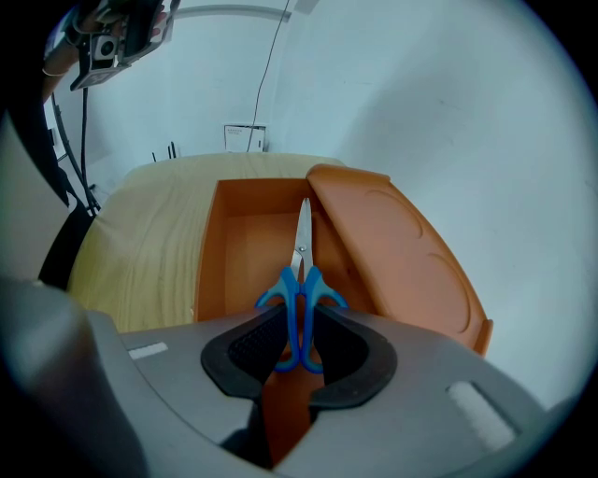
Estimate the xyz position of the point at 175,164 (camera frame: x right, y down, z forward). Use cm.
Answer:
(-28.9, -16.6, 24.7)

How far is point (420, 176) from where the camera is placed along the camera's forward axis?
20.4 cm

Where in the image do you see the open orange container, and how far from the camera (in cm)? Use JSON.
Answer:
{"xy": [245, 246], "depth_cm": 15.5}

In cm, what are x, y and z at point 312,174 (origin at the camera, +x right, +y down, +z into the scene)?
(1.6, -7.1, 15.6)

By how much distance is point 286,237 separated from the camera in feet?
0.558

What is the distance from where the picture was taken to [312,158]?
1.226ft

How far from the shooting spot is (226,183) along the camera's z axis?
0.456 feet

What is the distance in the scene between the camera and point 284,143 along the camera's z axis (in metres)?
0.778

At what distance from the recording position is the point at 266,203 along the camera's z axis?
171 millimetres

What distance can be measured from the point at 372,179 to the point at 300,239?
13.4 centimetres

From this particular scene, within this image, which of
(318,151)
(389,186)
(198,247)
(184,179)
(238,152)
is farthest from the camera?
(318,151)

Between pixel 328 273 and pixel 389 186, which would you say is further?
pixel 389 186

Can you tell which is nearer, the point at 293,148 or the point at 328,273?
the point at 328,273

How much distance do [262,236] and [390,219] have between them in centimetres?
14.8

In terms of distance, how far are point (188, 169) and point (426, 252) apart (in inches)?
16.68

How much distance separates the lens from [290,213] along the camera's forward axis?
19.2 centimetres

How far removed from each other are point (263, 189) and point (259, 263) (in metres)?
0.084

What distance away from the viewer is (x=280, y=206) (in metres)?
0.181
